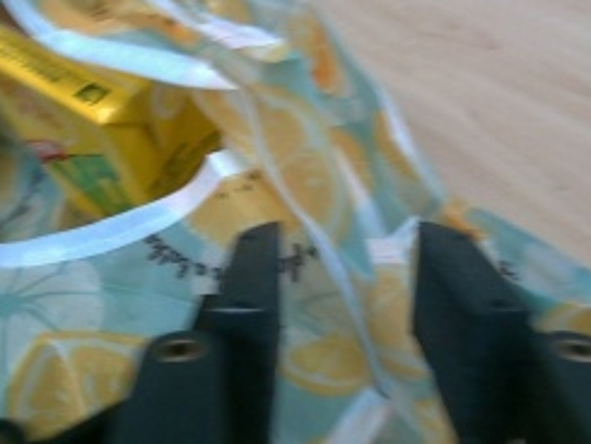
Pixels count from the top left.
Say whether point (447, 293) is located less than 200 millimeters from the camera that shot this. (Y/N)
Y
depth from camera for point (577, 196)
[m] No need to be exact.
0.23 meters
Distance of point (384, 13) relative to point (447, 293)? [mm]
261 millimeters
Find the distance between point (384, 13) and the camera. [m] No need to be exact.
0.31 meters
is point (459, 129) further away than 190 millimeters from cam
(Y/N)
Y
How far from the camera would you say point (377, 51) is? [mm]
288 millimeters
